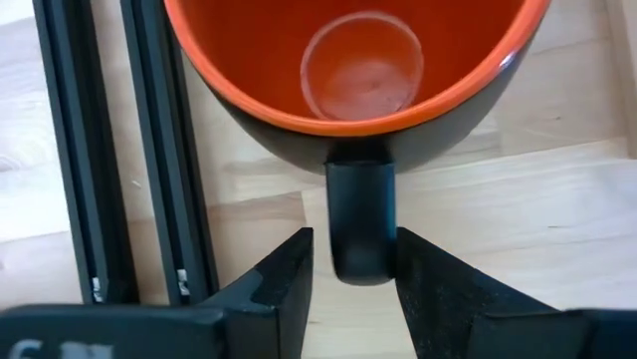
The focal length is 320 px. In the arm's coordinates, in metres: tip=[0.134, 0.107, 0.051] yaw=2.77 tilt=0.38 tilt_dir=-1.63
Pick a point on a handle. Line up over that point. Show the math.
Handle: pixel (361, 185)
Where the gripper would land: (351, 238)
Error right in the image ≈ 0.004 m
Error up in the image ≈ 0.018 m
Image right, in the arm's axes = (cos(yaw), sin(yaw)) = (cos(2.77), sin(2.77)) = (-0.932, 0.363)
Image up, in the arm's axes = (-sin(yaw), cos(yaw)) = (-0.363, -0.932)
Move = error right · image right + error up · image up = 0.004 · (-0.932, 0.363) + 0.018 · (-0.363, -0.932) = (-0.010, -0.015) m
Goal = tip + move = (0.134, 0.107) + (-0.010, -0.015) = (0.124, 0.092) m
Length of the move = √((-0.010)² + (-0.015)²) = 0.018 m
Lined up already (within 0.02 m)? 0.018 < 0.02, so yes
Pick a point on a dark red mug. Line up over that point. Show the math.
Dark red mug: pixel (356, 83)
Where the gripper would land: (351, 238)
Error right in the image ≈ 0.002 m
Error up in the image ≈ 0.065 m
Image right, in the arm's axes = (cos(yaw), sin(yaw)) = (cos(2.77), sin(2.77)) = (-0.932, 0.363)
Image up, in the arm's axes = (-sin(yaw), cos(yaw)) = (-0.363, -0.932)
Move = error right · image right + error up · image up = 0.002 · (-0.932, 0.363) + 0.065 · (-0.363, -0.932) = (-0.025, -0.060) m
Goal = tip + move = (0.134, 0.107) + (-0.025, -0.060) = (0.109, 0.047) m
Length of the move = √((-0.025)² + (-0.060)²) = 0.065 m
Lined up already (within 0.02 m)? 0.065 ≥ 0.02, so no
